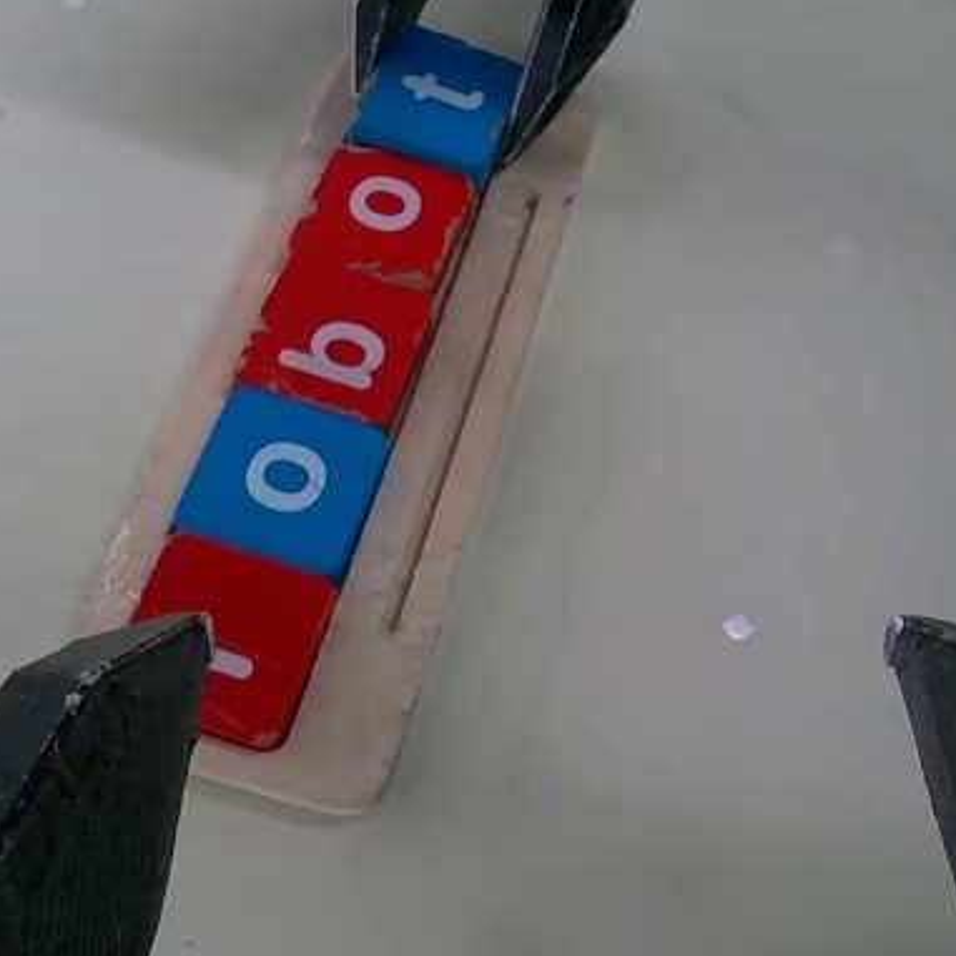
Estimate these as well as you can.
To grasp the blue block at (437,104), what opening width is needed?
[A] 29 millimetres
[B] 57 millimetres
A
